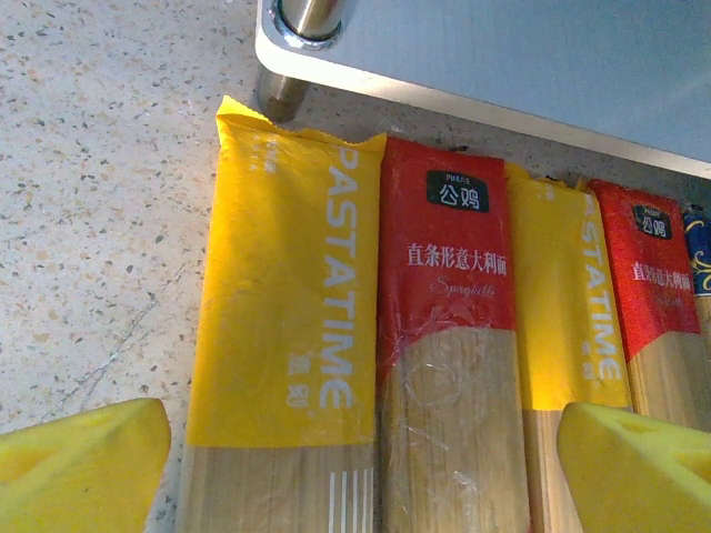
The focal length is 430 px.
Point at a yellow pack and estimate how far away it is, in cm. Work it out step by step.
Position in the image: (284, 378)
Edge pixels: (278, 447), (309, 129)
Apparent span = √((309 − 278)² + (447 − 129)²) = 320 px
Actual span ≈ 14.9 cm
Distance from the camera = focal length × actual span / apparent span = 430 × 14.9 / 320 = 20.0 cm
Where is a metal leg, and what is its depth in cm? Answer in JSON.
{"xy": [309, 19], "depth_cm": 17.5}
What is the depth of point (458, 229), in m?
0.23
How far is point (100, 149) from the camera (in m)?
0.20
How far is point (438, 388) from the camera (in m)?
0.21
